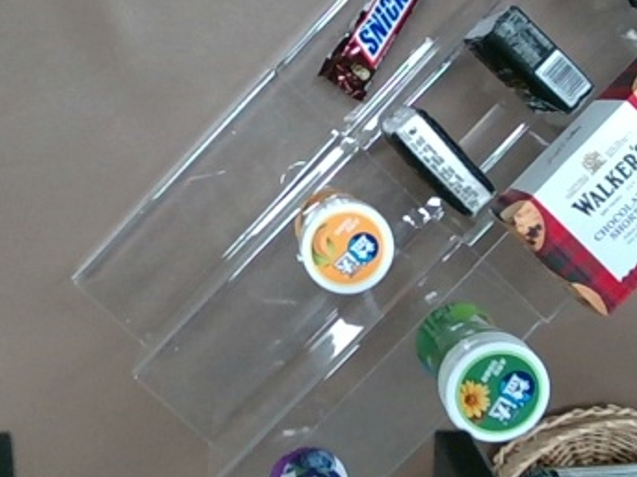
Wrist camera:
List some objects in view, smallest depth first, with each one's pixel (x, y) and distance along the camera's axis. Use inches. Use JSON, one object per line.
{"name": "white round container", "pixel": [491, 385], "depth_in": 15.3}
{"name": "white round container", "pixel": [346, 245], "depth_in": 15.6}
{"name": "chocolate candy bar", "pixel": [509, 45], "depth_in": 17.2}
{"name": "chocolate candy bar", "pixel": [420, 140], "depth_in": 17.2}

